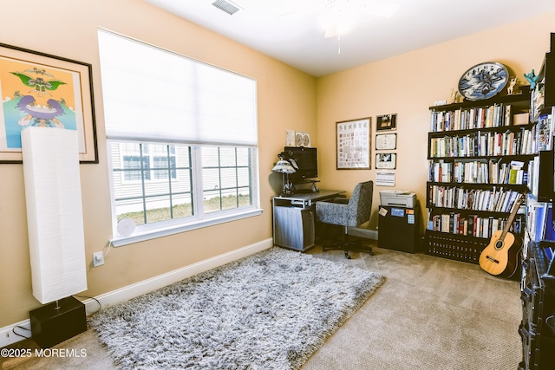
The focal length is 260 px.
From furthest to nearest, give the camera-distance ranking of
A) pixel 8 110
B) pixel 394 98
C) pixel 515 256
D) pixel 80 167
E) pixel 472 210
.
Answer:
1. pixel 394 98
2. pixel 472 210
3. pixel 515 256
4. pixel 80 167
5. pixel 8 110

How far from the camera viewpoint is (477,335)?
5.61 feet

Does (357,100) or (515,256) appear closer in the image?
(515,256)

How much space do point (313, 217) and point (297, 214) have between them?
321 mm

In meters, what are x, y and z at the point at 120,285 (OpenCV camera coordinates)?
(-1.34, 0.86, 2.23)

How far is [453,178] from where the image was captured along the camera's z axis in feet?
10.0

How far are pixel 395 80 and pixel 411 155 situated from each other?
1.07m

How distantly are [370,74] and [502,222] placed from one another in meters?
2.51

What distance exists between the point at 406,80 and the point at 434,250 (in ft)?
7.41

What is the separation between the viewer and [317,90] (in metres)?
4.45

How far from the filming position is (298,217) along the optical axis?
10.9 ft

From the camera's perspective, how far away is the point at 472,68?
9.78 feet

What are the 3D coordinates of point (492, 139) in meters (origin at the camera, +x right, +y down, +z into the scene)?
(2.30, -0.48, 2.79)

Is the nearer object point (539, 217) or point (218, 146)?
point (539, 217)

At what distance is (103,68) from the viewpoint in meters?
2.12

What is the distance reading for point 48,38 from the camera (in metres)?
1.84

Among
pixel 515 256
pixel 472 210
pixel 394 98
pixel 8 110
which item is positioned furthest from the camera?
pixel 394 98

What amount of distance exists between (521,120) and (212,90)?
10.6ft

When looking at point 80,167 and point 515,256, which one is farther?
point 515,256

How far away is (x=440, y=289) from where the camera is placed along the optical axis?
7.71 ft

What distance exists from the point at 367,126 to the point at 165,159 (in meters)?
2.87

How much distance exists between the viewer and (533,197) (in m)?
2.08

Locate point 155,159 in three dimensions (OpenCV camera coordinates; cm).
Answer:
(-118, -24, 254)
